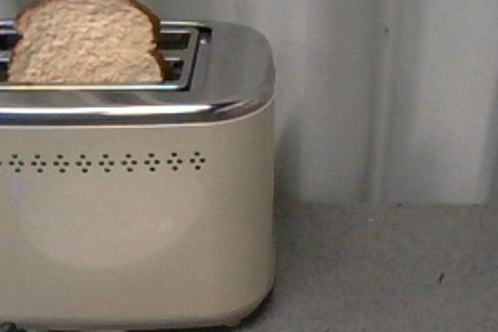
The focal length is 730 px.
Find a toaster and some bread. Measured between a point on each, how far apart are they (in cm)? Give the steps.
Toaster: at (73, 212), depth ≈ 44.2 cm
Bread: at (86, 35), depth ≈ 44.9 cm
Difference across the image ≈ 10.9 cm
Depth difference = 44.9 - 44.2 = 0.7 cm
Distance = √(difference across the image² + depth difference²) = √(10.9² + 0.7²) = 10.9 cm
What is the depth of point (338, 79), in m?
0.629
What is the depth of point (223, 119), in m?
0.416
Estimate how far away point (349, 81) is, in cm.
63.7
